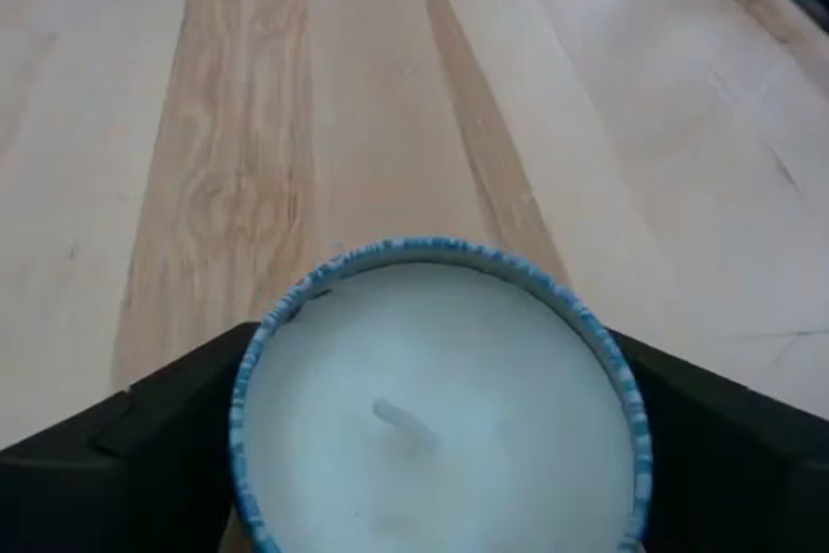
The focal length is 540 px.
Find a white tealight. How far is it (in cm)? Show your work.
Position in the image: (440, 436)
Edge pixels: (246, 408), (620, 408)
Size in pixels = 620 − 246 = 374 px
Real size ≈ 5.8 cm
Depth = focal length × real size / size in pixels = 540 × 5.8 / 374 = 8.4 cm
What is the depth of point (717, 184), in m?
0.170
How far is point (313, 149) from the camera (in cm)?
17.5
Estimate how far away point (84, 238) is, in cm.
15.0
